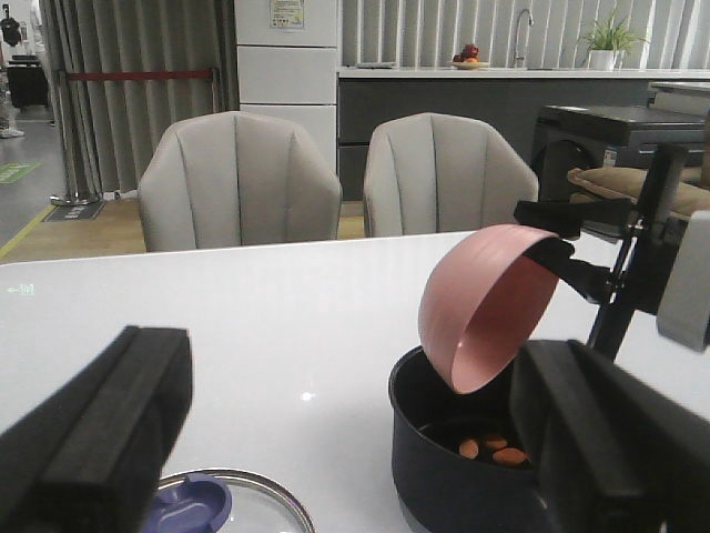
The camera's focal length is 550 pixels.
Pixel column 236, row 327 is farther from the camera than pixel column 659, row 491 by 23.7 inches.
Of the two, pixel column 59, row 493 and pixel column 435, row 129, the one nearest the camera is pixel column 59, row 493.
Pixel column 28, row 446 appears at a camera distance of 2.9 inches.
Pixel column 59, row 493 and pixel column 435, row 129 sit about 55.0 inches from each other.
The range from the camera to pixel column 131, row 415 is 3.2 inches.
